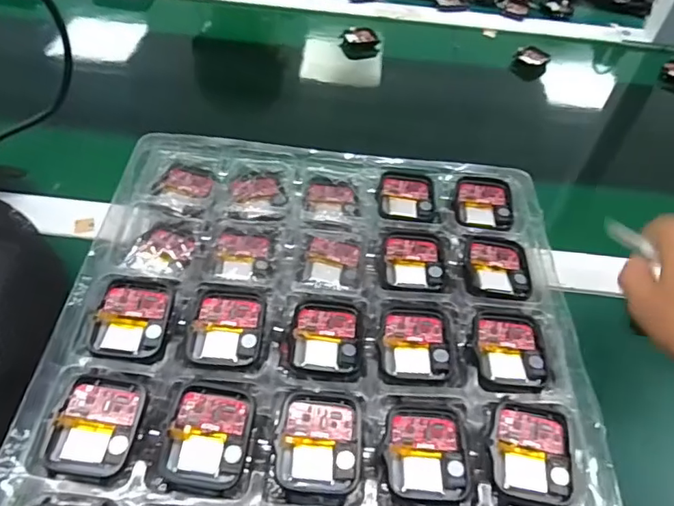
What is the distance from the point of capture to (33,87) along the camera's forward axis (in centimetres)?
91.9

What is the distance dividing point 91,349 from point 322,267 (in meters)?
0.131

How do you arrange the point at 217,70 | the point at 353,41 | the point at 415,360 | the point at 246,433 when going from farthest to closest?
the point at 217,70
the point at 353,41
the point at 415,360
the point at 246,433

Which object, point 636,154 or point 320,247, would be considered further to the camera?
point 636,154

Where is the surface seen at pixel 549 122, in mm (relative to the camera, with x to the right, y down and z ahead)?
(338, -207, 836)

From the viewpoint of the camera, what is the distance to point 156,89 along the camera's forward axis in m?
1.046

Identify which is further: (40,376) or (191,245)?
(191,245)

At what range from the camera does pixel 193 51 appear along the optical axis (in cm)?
105.0

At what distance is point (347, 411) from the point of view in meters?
0.246

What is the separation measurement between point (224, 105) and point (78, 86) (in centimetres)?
29.1

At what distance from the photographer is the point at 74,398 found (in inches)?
9.38

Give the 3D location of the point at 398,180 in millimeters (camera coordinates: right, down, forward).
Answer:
(42, -50, 358)

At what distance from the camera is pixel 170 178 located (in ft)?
1.148

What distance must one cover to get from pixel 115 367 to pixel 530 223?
255mm

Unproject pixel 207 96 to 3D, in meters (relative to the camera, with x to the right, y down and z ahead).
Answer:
(-0.274, -0.331, 1.112)

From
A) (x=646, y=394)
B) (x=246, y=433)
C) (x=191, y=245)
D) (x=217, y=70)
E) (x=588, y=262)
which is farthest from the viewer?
(x=217, y=70)

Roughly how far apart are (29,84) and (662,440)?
1027 mm

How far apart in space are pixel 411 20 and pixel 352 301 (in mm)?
557

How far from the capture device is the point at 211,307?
277 millimetres

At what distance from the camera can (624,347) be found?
37.9 centimetres

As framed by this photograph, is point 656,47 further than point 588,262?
Yes

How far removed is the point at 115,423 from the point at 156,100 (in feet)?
3.096

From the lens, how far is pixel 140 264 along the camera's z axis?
0.298 m
